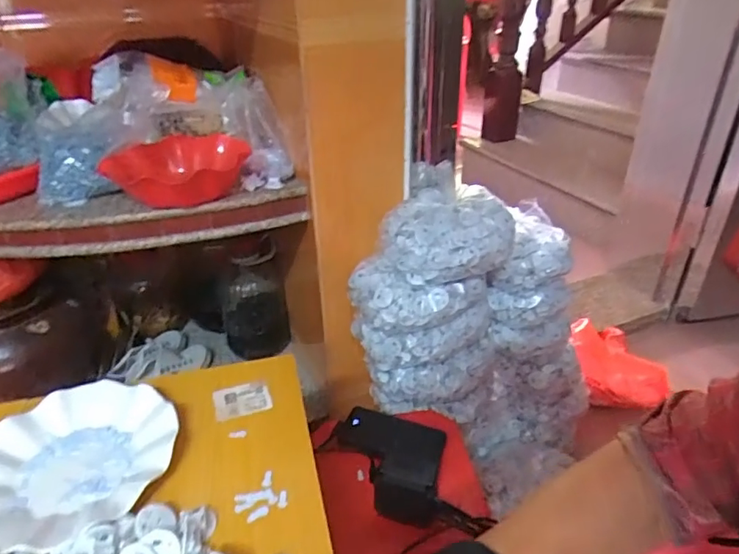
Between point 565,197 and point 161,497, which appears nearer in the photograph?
point 161,497

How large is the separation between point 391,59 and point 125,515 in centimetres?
79.4

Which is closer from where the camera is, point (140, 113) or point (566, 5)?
point (140, 113)

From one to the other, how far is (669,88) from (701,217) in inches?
15.32

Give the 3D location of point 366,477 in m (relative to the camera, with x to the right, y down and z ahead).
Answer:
(-0.005, 0.292, 0.743)

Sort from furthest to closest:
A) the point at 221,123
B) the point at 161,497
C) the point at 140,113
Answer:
the point at 221,123 > the point at 140,113 > the point at 161,497

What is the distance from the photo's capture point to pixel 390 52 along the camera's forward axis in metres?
0.89

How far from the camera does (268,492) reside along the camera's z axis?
460 millimetres

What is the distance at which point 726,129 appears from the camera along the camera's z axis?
1226mm

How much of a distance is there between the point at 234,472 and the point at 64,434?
0.596 feet

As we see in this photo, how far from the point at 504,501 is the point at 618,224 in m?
1.18

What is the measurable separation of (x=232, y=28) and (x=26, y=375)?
84.5 centimetres

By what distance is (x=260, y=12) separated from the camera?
0.90 metres

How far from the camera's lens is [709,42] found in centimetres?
135.6

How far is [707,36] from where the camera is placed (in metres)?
1.34

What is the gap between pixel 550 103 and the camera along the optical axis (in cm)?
223.8

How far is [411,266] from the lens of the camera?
0.80 m

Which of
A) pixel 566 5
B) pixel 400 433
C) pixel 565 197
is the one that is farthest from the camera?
pixel 566 5

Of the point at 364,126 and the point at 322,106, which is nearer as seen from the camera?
the point at 322,106

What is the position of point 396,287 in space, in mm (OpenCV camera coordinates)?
(43, 17, 825)

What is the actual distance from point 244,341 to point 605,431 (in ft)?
2.82

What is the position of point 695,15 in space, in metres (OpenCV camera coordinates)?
(0.827, -0.665, 1.297)

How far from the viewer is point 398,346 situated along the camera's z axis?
0.85 m
